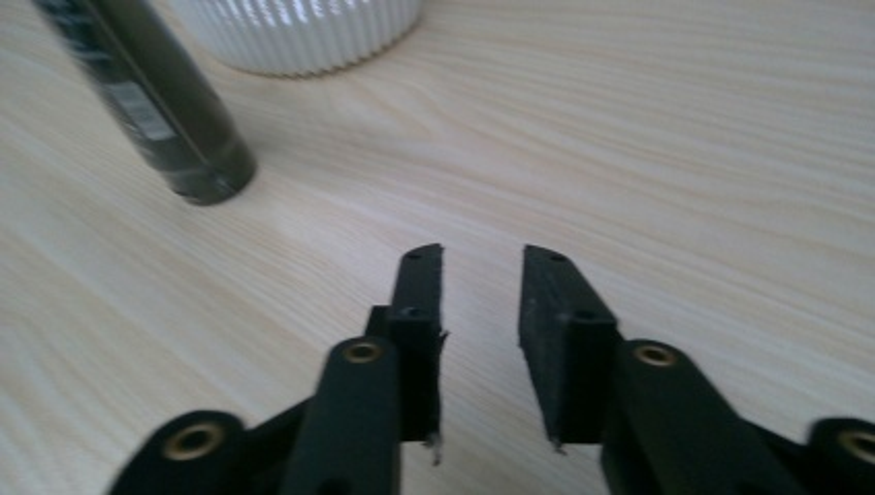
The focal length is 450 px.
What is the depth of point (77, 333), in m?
0.164
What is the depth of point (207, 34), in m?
0.232
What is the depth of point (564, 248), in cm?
16.2
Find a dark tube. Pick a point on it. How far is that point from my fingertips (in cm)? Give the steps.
Where the fingertips would meet: at (472, 273), depth ≈ 11.2 cm
Dark tube: at (155, 102), depth ≈ 15.3 cm
Forward = object depth - fingertip depth = 15.3 - 11.2 = 4.1 cm
Right of the fingertips ≈ -10.5 cm
Down from the fingertips ≈ -5.6 cm
Total distance = √(forward² + right² + down²) = √(4.1² + (-10.5)² + (-5.6)²) = 12.6 cm
